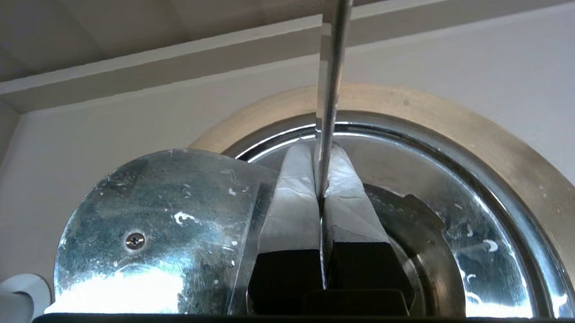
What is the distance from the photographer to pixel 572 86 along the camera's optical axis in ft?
0.699

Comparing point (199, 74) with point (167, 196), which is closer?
point (167, 196)

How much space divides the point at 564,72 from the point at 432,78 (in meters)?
0.094

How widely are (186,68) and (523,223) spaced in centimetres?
26.7

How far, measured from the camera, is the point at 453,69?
0.774ft

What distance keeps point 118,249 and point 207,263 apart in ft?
0.133

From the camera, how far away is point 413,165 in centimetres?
20.2

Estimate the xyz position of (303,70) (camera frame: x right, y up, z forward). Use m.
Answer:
(0.013, 0.079, 0.254)

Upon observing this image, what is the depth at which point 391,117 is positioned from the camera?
0.706 feet

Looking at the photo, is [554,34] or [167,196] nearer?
[167,196]

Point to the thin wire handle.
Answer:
[330, 66]

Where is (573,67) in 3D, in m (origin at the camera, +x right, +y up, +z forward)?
(0.215, 0.070, 0.219)

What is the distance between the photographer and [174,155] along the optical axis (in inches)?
5.99

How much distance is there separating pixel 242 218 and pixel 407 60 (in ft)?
0.638

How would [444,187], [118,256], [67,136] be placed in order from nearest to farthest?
[118,256] < [444,187] < [67,136]

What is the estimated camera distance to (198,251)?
137 mm

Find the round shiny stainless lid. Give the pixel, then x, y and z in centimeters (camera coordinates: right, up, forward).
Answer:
[417, 164], at (8.9, -0.2, 20.1)

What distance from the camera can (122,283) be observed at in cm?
12.6

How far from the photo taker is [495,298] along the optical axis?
0.157 metres

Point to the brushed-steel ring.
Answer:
[495, 148]
